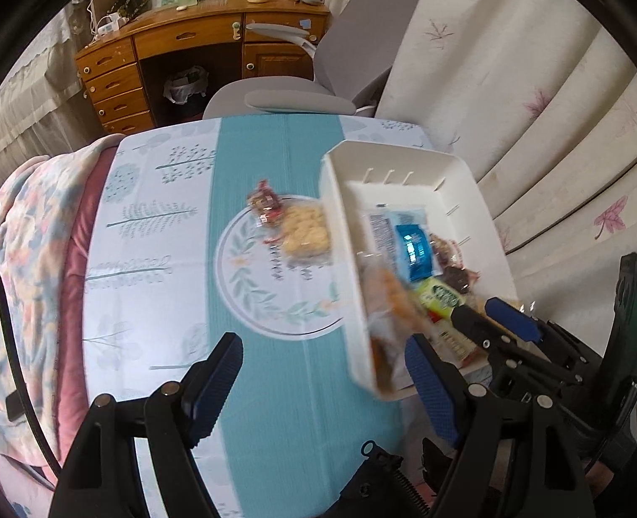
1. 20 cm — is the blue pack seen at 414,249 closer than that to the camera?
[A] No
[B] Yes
[A]
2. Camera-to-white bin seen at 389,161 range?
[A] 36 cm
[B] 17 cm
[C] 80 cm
[A]
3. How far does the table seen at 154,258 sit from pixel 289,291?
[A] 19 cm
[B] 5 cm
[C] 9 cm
[A]
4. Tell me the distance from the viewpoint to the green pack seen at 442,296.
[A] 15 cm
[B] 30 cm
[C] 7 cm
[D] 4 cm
[B]
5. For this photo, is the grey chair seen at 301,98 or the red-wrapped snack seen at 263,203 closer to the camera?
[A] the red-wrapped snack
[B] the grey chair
[A]
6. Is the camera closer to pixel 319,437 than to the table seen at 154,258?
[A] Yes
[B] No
[A]
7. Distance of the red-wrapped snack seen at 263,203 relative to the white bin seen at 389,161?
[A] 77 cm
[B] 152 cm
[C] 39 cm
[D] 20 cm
[D]
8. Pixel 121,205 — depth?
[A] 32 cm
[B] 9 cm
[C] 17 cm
[A]
